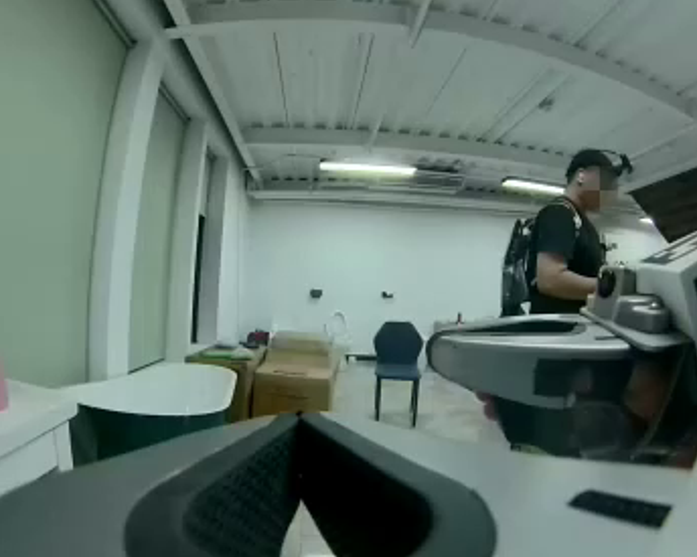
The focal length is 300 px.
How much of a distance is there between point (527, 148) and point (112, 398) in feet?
14.884

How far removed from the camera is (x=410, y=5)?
153.2cm

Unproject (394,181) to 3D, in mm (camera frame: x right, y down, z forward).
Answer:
(658, -1343, 4163)

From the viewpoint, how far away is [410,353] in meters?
2.716

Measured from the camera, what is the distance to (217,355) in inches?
78.42

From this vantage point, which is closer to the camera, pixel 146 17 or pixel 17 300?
pixel 17 300

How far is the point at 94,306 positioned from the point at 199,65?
183.1 centimetres

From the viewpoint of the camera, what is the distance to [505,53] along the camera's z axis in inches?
77.19

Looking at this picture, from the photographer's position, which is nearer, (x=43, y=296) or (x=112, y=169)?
(x=43, y=296)

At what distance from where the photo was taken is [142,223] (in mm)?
1720

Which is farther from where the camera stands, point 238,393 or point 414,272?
point 414,272

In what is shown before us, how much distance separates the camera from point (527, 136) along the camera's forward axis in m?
3.226

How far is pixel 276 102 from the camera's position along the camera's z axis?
2.606 meters

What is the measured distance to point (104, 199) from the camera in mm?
1231

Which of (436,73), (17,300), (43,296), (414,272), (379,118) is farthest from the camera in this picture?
(414,272)

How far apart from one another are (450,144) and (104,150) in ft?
10.996

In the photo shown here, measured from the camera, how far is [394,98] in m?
2.630

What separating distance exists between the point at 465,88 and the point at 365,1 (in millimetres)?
1307

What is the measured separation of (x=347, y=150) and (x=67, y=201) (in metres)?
2.965

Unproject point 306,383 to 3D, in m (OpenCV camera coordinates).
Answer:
(-0.272, 0.733, 2.061)

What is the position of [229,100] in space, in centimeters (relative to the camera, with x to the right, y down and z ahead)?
(-108.4, -170.6, 247.0)

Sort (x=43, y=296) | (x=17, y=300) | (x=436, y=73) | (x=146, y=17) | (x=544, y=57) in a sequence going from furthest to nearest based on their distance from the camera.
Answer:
1. (x=436, y=73)
2. (x=544, y=57)
3. (x=146, y=17)
4. (x=43, y=296)
5. (x=17, y=300)

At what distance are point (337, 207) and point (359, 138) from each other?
1.339m
